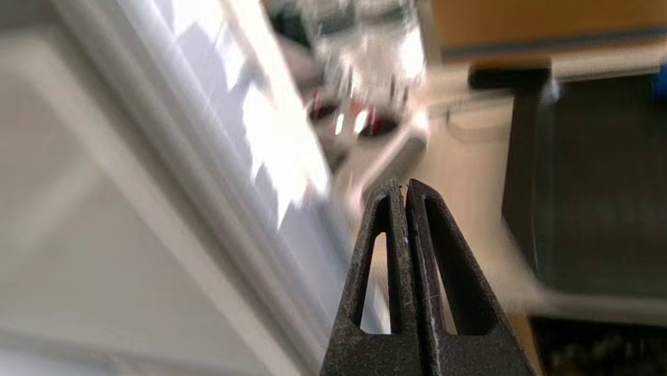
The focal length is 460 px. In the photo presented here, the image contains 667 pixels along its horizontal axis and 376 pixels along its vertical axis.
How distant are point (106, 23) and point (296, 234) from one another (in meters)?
0.152

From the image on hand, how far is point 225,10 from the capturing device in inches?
9.08

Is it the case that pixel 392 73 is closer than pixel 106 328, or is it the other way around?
pixel 106 328

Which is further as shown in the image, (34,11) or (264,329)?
(264,329)

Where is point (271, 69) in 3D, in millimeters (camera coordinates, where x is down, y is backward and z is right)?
(-65, -262, -34)

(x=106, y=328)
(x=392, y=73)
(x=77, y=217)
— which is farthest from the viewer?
(x=392, y=73)

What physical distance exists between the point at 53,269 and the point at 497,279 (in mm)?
350

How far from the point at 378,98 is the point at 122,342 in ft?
1.276

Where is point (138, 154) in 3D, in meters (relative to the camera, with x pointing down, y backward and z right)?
(-0.016, -0.232, -0.095)

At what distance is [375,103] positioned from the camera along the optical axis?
57.7 centimetres

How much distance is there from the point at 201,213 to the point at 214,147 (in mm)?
44

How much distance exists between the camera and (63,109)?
0.703 feet

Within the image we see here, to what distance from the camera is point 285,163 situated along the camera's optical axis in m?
0.278

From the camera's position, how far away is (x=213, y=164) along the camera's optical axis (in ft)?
0.769

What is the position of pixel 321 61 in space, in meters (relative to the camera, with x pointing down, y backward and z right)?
(-0.178, -0.666, -0.017)

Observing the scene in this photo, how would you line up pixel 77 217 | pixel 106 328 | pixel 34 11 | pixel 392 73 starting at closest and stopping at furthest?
1. pixel 34 11
2. pixel 77 217
3. pixel 106 328
4. pixel 392 73

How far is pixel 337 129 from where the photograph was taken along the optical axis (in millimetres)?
557

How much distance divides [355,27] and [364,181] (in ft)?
0.827

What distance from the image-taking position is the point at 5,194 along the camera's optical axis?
281mm

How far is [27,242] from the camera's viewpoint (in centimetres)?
32.4

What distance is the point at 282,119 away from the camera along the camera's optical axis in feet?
0.898

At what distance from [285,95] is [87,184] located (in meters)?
0.116

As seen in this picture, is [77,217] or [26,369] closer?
[77,217]
